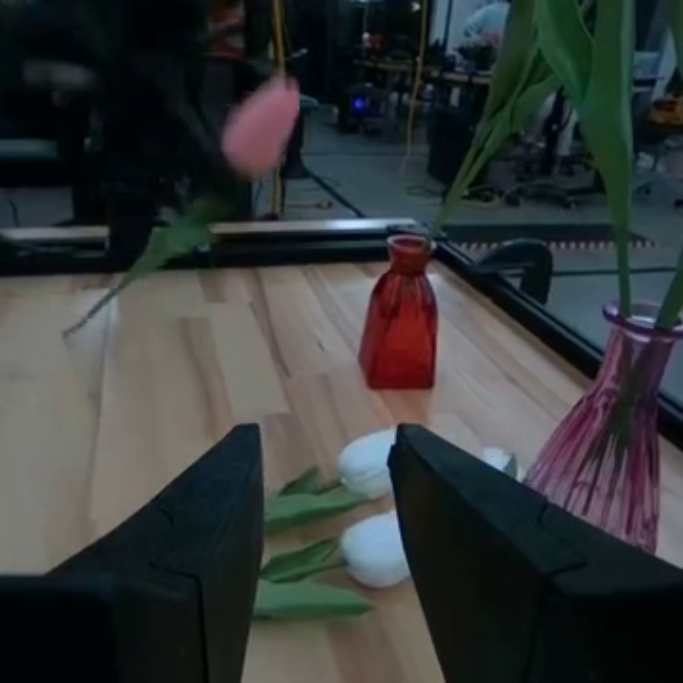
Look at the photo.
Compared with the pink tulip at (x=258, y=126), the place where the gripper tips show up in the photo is lower.
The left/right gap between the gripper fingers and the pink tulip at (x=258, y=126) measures 1.9 centimeters to the left.
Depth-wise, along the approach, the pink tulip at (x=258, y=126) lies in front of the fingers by 24.3 centimeters.
